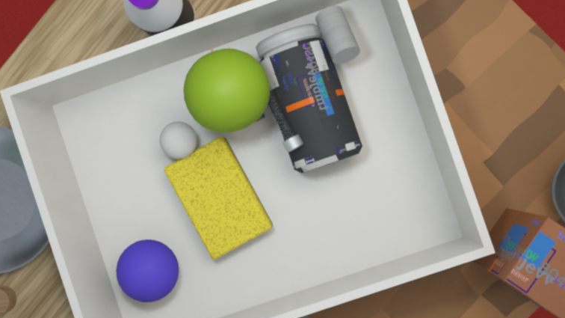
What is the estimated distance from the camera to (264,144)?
0.863 meters

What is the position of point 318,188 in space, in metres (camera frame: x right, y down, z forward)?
(0.040, 0.033, 0.859)

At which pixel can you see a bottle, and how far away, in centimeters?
(157, 4), 75.3 centimeters

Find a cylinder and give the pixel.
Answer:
[337, 34]

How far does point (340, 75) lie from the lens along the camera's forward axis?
2.819ft

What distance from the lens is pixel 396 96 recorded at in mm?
855

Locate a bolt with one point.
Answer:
(288, 135)

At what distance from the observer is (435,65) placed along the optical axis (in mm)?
856

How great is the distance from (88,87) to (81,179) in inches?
4.10

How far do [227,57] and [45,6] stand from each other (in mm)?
996

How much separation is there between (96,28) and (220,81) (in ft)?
0.785

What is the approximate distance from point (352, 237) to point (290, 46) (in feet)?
0.725

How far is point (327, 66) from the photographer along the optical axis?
0.799m

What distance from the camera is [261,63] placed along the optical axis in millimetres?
809

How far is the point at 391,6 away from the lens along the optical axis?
0.790 m

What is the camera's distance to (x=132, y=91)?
0.873 meters

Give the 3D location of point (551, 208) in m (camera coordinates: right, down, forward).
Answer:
(0.289, 0.053, 0.846)
